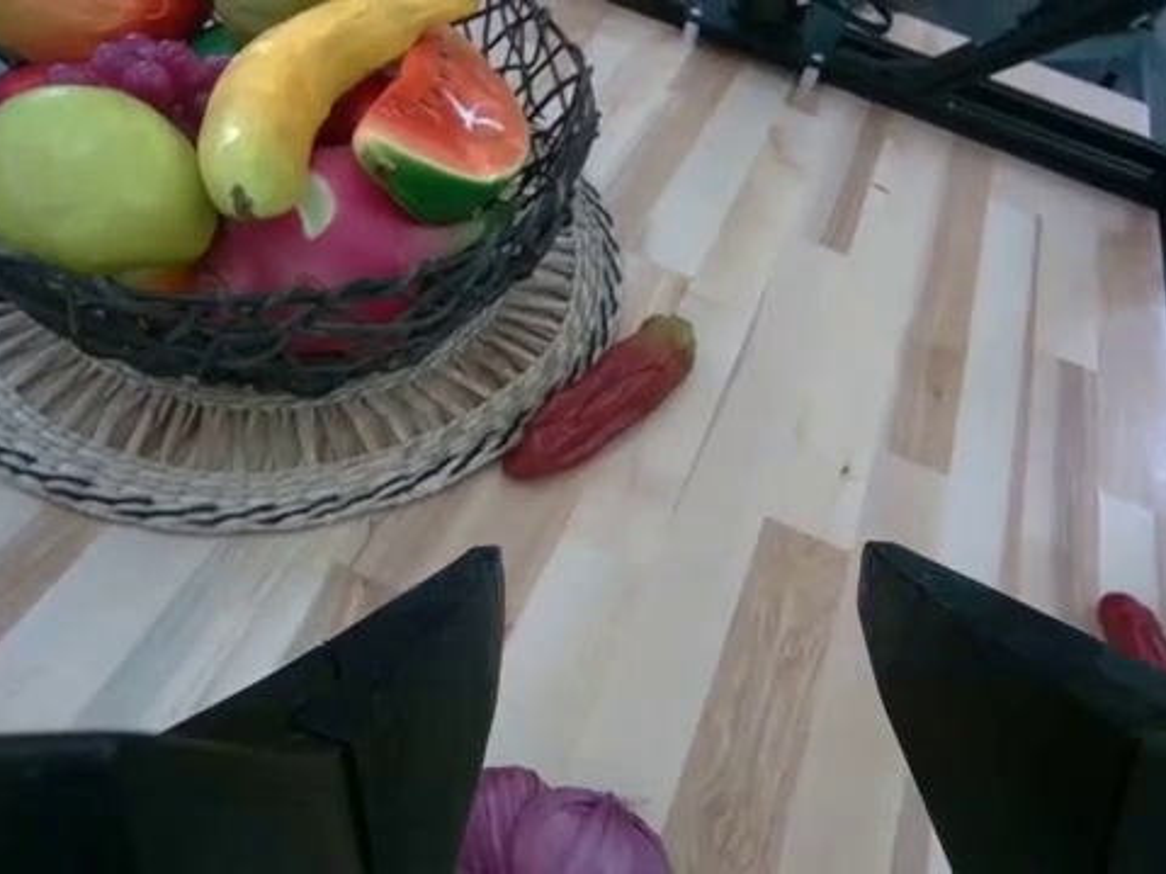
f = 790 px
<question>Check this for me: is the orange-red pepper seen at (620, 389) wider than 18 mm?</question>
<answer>Yep.</answer>
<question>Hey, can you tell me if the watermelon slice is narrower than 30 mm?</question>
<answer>Nope.</answer>
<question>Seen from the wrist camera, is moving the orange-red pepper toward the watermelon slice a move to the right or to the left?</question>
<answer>left</answer>
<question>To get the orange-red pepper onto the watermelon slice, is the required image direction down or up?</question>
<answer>up</answer>
